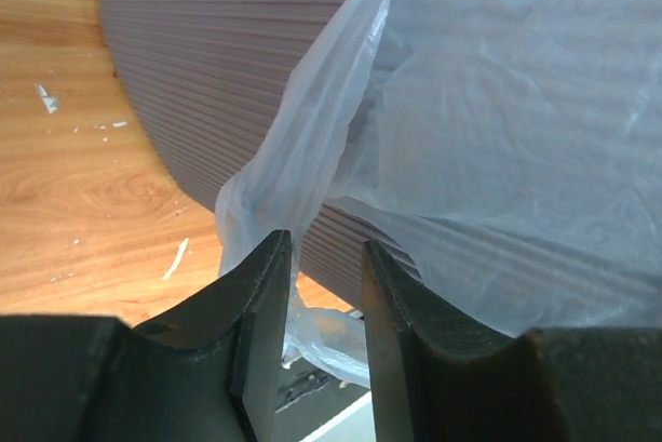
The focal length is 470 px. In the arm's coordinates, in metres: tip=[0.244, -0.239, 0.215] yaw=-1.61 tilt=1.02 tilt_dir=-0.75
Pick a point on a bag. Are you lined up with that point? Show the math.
Bag: at (526, 115)
Where the gripper would land, going straight down: (89, 173)
Gap right in the picture: about 0.006 m
Gap up in the picture: about 0.042 m
Picture right, in the arm's axes = (cos(yaw), sin(yaw)) = (cos(-1.61), sin(-1.61)) = (-0.039, -0.999)
Picture up, in the arm's axes = (-sin(yaw), cos(yaw)) = (0.999, -0.039)
Move = gap right * picture right + gap up * picture up = 0.006 * (-0.039, -0.999) + 0.042 * (0.999, -0.039) = (0.042, -0.008) m
Target = tip + move = (0.244, -0.239) + (0.042, -0.008) = (0.286, -0.247) m
Distance to move = sqrt(0.042^2 + (-0.008)^2) = 0.043 m
Lined up (within 0.02 m)? 0.043 >= 0.02, so no
